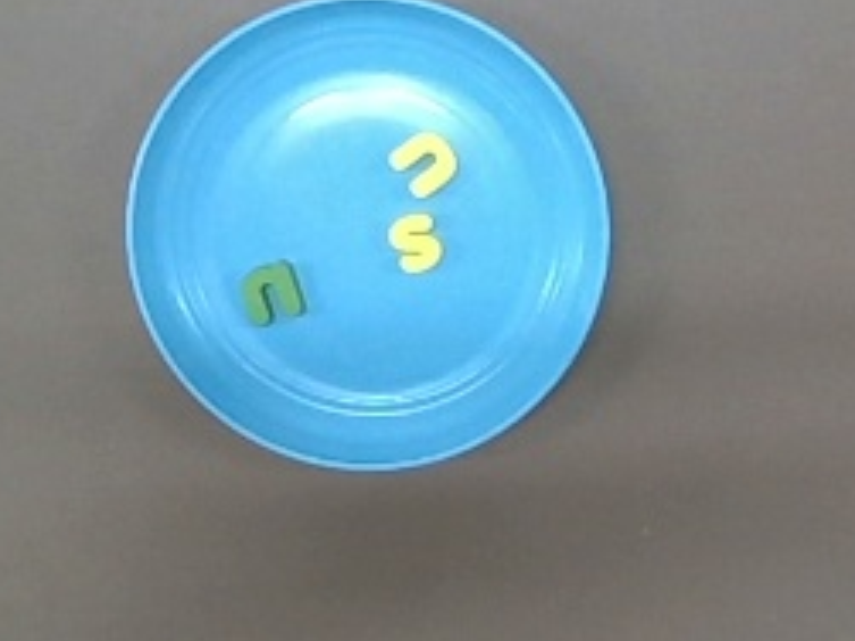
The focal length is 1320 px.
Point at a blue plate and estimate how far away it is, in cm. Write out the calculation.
Position in the image: (372, 202)
Opposite edges: (131, 231), (608, 231)
Size in pixels = 608 - 131 = 477 px
Real size ≈ 19.6 cm
Distance = focal length · real size / size in pixels = 1320 · 19.6 / 477 = 54.2 cm
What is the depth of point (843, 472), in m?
0.585
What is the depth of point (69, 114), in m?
0.556
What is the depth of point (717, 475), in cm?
58.4
